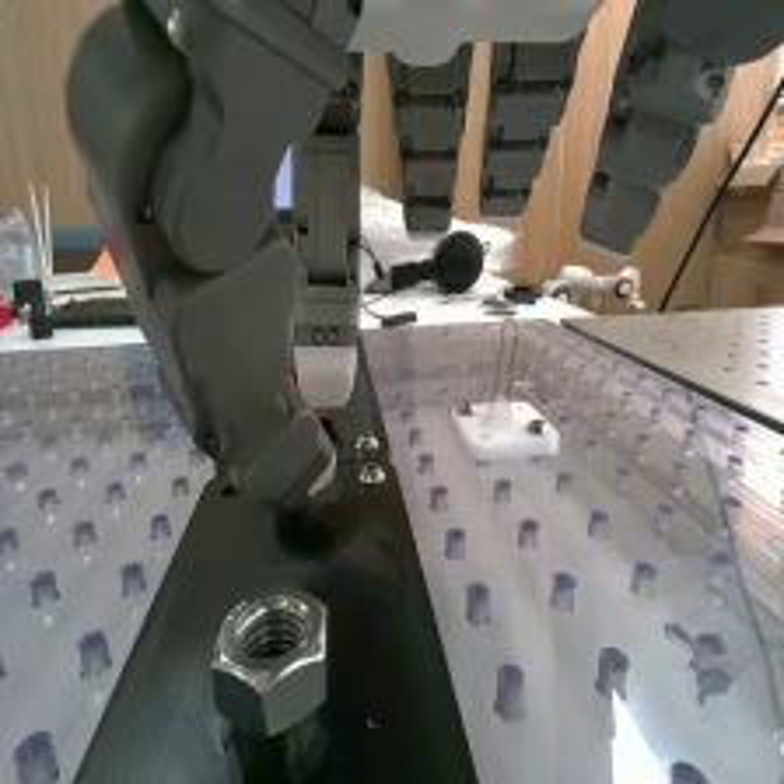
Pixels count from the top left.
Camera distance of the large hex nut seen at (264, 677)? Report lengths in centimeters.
Its depth is about 7.4 centimeters.
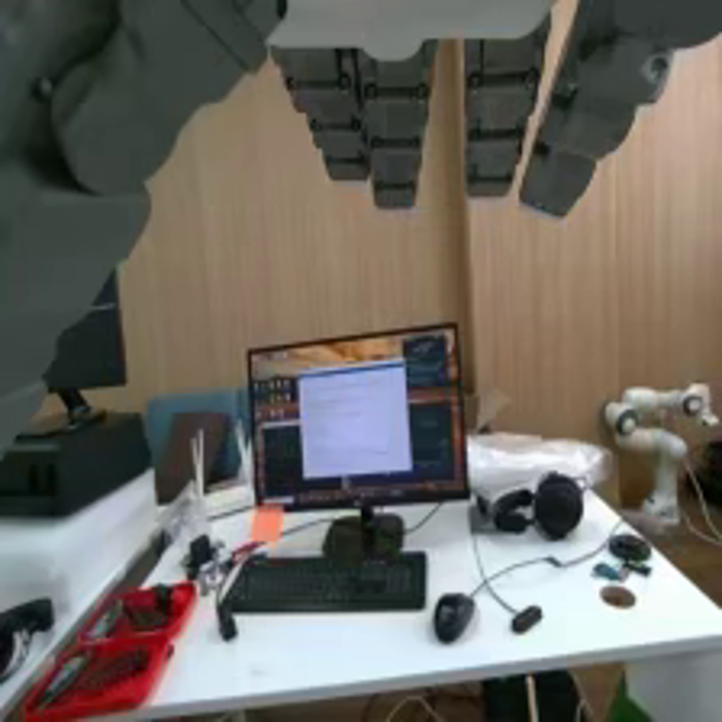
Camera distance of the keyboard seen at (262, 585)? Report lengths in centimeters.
Its depth is about 97.5 centimeters.
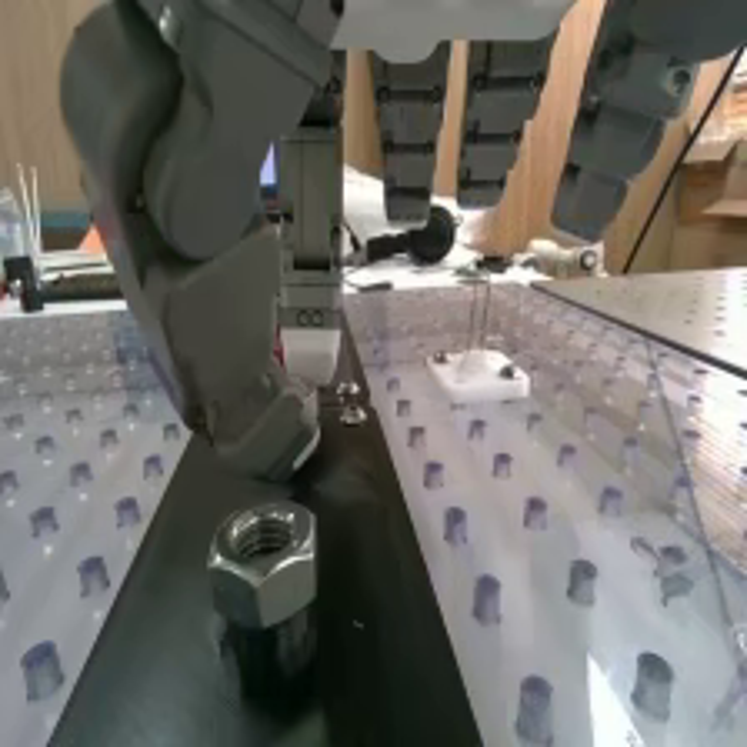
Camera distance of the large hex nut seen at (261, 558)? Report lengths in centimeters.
Its depth is about 7.7 centimeters.
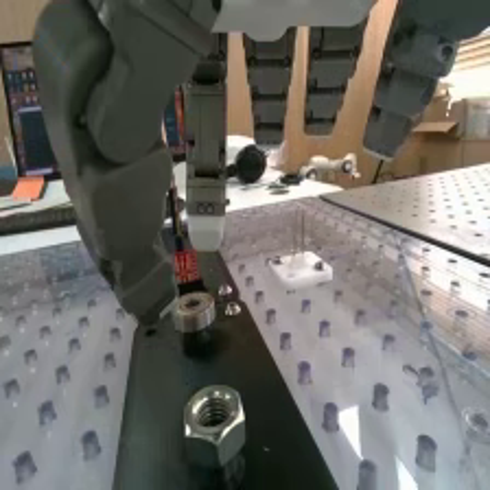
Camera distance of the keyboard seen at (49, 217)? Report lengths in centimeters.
Its depth is about 82.3 centimeters.
